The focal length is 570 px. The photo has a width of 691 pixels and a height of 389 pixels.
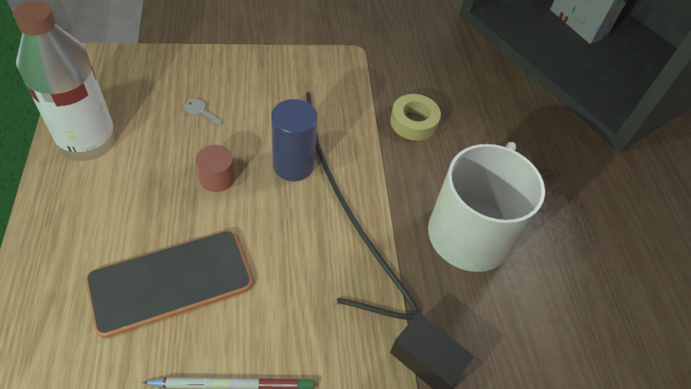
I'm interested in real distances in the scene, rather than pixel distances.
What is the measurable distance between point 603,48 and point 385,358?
1.742 ft

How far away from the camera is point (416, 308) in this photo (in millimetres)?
539

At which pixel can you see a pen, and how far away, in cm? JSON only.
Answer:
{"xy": [232, 383], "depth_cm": 48.3}

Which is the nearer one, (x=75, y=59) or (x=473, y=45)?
(x=75, y=59)

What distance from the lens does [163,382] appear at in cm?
47.8

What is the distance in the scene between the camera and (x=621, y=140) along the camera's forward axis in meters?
0.676

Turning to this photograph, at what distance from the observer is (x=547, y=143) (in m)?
0.684

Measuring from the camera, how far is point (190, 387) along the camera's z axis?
48.1cm

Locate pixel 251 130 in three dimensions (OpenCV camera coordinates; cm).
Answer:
(-10.7, -7.3, 65.5)

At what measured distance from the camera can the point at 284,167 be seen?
601mm

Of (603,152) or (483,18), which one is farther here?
(483,18)

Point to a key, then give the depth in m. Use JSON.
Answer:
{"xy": [199, 109], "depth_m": 0.661}

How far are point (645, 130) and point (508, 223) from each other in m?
0.297

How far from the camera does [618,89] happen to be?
0.727 metres

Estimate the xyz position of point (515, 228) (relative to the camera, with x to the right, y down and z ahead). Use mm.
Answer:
(152, 30, 512)

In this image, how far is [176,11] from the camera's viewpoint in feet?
2.514

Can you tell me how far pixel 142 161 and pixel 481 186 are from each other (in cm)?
36.4

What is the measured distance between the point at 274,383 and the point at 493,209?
29.4 cm

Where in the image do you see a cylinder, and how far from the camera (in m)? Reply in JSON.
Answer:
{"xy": [294, 139], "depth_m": 0.561}
